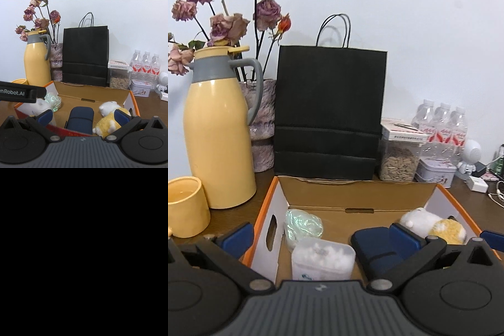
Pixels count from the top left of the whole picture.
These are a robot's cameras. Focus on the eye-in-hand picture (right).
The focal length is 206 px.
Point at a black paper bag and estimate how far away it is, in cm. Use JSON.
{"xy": [330, 112], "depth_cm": 46.4}
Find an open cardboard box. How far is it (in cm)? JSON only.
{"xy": [360, 195], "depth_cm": 38.9}
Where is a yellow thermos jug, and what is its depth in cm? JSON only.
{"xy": [219, 142], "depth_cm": 33.1}
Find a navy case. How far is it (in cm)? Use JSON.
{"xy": [373, 253], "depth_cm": 26.7}
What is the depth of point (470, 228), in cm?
26.0
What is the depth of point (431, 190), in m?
0.387
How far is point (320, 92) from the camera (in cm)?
44.6
